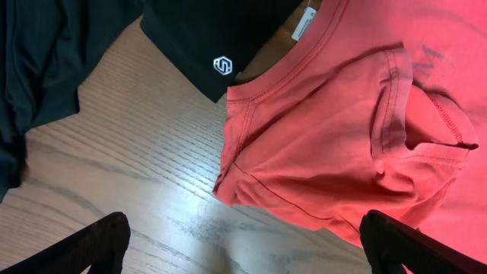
What's the sideways correction so the jaws line up with the black garment at (200, 30) in mm? Count right as positive. -> -41
Distance and direction, both horizontal and vertical, from the gripper's aim to the small white logo at (222, 63) in mm? Use signs: + is right and down. -> [-21, -32]
to point at the white tag at (307, 19) how must the gripper move in left right and up down
Give it in mm. Use signs: + is right and down. -> [+59, -70]
